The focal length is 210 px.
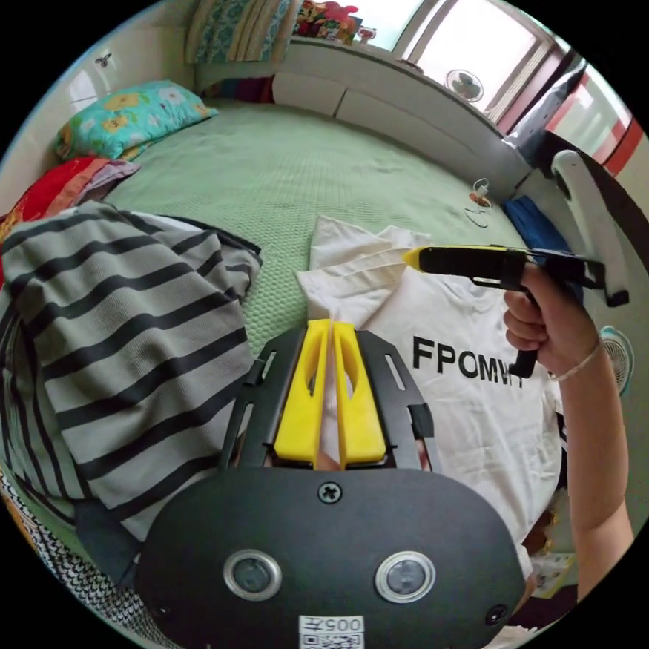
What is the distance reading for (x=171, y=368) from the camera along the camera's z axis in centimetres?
11.9

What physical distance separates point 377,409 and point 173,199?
0.431 metres

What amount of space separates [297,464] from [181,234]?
0.219 meters

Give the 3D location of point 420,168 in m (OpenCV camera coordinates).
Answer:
(0.400, -0.677, 0.698)

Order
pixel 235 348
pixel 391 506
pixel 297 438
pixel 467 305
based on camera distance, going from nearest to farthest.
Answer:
pixel 391 506, pixel 297 438, pixel 235 348, pixel 467 305

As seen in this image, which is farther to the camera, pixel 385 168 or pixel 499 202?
pixel 499 202

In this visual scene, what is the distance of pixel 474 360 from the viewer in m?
0.273

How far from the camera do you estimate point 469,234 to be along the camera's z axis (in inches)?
20.16

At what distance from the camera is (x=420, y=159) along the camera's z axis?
0.810 metres

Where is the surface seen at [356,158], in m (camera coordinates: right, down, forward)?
(0.092, -0.514, 0.525)

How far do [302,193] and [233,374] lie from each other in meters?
0.327

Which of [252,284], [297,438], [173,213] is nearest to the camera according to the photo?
[297,438]

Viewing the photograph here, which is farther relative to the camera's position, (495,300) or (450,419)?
(495,300)

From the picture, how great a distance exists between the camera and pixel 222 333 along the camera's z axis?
0.532 ft

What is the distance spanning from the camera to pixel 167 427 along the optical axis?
0.112 meters

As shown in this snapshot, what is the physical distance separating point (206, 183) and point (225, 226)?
160mm

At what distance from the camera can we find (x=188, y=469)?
0.112 metres

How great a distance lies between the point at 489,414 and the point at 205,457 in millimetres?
367

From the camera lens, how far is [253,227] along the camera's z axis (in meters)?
0.268

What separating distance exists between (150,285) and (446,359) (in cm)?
34.4

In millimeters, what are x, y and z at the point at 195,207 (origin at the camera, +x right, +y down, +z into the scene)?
(-208, -191, 271)

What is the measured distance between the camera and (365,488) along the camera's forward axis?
45 mm

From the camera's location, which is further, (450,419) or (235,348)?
(450,419)
